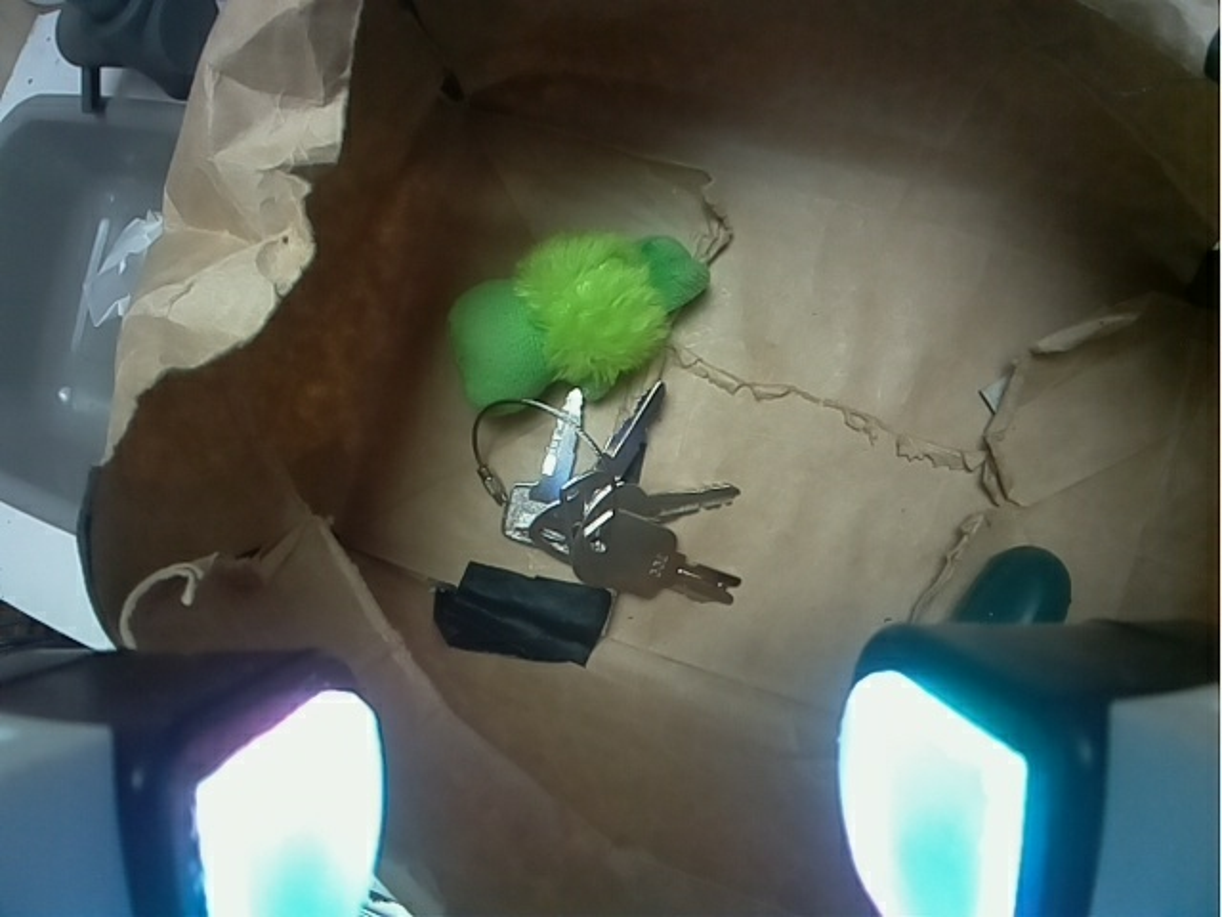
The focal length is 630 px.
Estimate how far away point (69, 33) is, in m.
0.21
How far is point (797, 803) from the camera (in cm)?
19.3
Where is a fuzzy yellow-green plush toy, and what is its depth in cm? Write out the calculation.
Location: (587, 306)
Edges: (449, 327), (679, 309)
Size in pixels = √((679 − 449)² + (327 − 309)²) = 231 px
True size ≈ 6.6 cm
Distance from the camera = focal length × true size / size in pixels = 630 × 6.6 / 231 = 18.0 cm
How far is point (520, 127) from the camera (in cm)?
20.2
